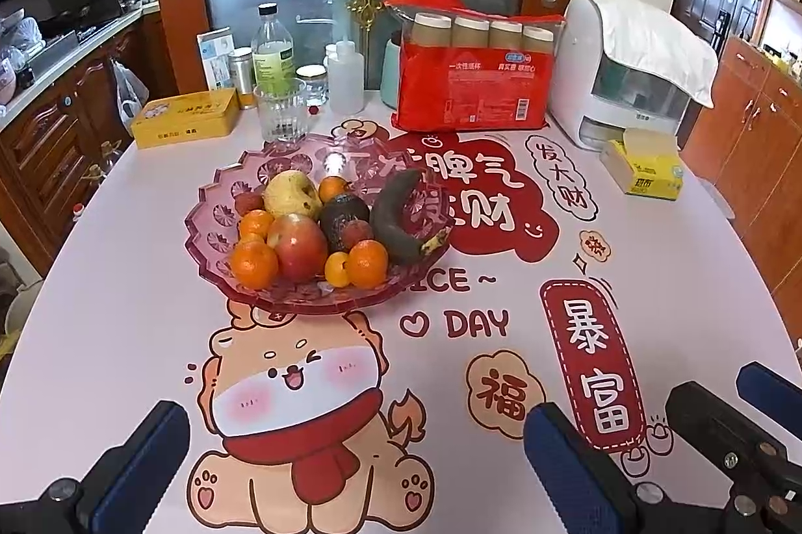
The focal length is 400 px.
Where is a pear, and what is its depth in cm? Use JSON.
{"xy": [290, 193], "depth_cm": 41.7}
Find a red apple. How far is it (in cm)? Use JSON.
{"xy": [297, 240], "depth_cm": 37.9}
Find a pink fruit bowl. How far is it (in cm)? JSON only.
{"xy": [355, 152], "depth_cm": 48.0}
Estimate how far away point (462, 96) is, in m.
0.557
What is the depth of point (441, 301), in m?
0.411
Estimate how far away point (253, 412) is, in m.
0.339
